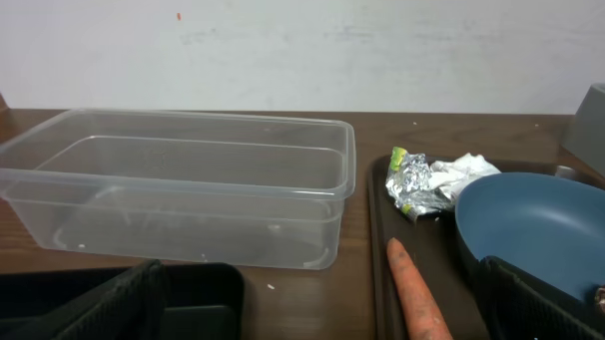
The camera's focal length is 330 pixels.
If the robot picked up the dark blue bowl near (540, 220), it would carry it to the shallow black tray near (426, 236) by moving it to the left in the frame.
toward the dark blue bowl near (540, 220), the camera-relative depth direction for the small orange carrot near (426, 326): farther
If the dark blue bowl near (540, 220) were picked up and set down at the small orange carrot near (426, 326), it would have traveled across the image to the left.
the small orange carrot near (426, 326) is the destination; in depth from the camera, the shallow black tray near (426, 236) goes closer
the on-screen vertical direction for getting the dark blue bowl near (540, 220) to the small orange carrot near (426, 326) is down
